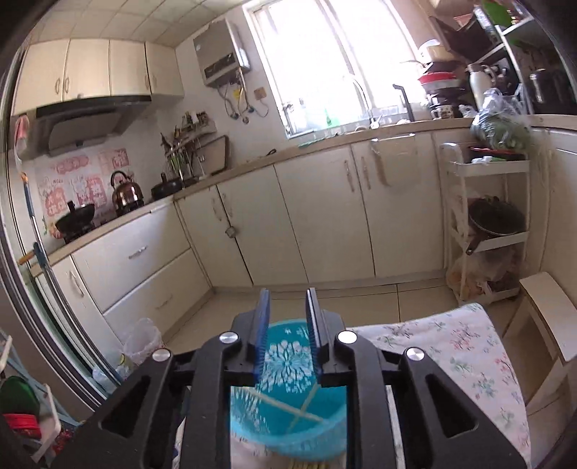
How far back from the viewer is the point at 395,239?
1.004 metres

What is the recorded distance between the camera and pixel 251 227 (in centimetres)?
125.3

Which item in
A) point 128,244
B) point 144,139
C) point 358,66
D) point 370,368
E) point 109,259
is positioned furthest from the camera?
point 144,139

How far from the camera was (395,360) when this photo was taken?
0.069 metres

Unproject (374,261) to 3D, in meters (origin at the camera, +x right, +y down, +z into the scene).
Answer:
(0.449, 0.101, 1.093)

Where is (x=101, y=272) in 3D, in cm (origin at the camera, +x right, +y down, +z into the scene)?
(-94.1, 15.8, 81.5)

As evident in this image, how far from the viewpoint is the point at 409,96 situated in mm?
1092

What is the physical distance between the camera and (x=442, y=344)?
10.52 inches

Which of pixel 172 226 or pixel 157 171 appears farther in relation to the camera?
pixel 157 171

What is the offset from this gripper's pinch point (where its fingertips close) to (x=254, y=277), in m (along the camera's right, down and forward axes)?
(-0.221, 0.199, 1.283)

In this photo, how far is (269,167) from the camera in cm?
107.0

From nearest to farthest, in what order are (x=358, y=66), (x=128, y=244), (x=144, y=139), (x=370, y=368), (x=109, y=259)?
(x=370, y=368), (x=109, y=259), (x=128, y=244), (x=358, y=66), (x=144, y=139)

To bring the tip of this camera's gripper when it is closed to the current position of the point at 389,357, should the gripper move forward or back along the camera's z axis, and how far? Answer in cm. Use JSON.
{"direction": "back", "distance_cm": 5.9}

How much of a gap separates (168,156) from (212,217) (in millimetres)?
937

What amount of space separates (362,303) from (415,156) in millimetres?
760

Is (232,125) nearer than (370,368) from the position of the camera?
No

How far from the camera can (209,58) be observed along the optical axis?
1159mm

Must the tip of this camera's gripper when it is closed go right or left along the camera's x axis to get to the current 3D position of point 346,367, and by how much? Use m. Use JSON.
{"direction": "right", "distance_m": 0.019}

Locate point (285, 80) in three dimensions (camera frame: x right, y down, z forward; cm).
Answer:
(-2.2, -121.5, 135.7)

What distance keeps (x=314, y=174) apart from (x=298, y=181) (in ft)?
0.289

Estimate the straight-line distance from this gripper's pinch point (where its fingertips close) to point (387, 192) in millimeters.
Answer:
954

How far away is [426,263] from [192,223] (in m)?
1.439

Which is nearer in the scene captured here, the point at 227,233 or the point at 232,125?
the point at 227,233

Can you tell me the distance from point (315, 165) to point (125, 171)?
150.8cm

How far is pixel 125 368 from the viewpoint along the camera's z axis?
596 mm

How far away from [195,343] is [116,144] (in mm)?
1621

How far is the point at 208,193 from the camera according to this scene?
1250 mm
